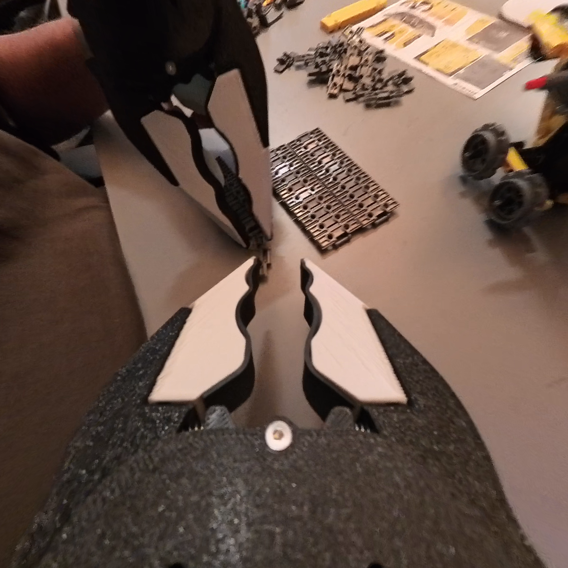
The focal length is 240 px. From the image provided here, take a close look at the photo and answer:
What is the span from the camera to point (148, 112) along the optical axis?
143 mm

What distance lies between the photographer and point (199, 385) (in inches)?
2.60

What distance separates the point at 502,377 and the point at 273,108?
32.1cm

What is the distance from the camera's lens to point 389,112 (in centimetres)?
24.8

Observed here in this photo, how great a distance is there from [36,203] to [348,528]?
294 millimetres

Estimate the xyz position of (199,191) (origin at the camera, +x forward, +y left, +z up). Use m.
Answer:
(0.165, 0.058, 0.064)

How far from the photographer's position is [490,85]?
247 mm

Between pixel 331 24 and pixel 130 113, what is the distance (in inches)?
12.67

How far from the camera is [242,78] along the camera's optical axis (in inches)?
5.26

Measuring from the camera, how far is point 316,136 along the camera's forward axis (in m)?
0.236

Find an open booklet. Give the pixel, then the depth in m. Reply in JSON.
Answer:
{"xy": [445, 40], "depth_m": 0.282}

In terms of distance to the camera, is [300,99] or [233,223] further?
[300,99]

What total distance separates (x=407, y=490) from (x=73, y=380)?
179 mm

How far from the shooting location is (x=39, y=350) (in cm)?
14.2

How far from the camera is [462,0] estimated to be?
1.009 ft

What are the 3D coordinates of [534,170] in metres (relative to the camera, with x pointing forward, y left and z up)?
(0.174, -0.183, 0.083)
